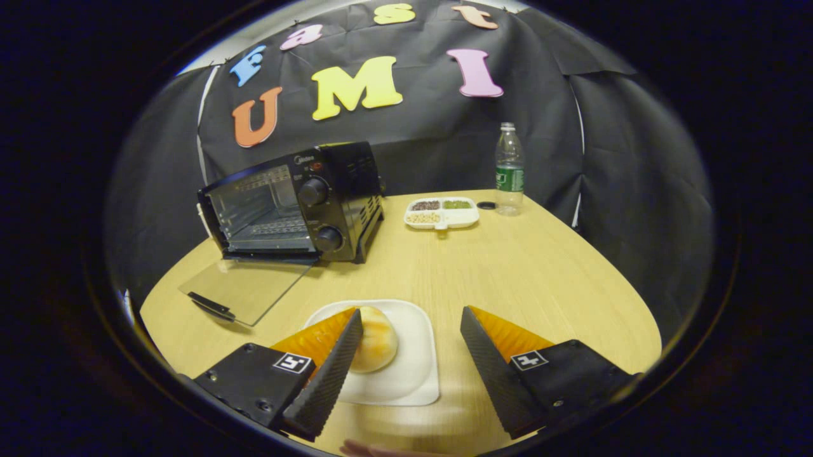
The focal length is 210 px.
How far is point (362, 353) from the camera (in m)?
0.128
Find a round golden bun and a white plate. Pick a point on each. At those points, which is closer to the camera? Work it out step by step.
Round golden bun: at (376, 350), depth ~ 13.3 cm
White plate: at (455, 218), depth ~ 39.8 cm
Compare the depths: 13.3 < 39.8
Answer: round golden bun
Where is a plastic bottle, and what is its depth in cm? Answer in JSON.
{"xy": [509, 154], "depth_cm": 33.6}
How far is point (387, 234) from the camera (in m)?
0.400
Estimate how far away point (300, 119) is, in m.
0.601
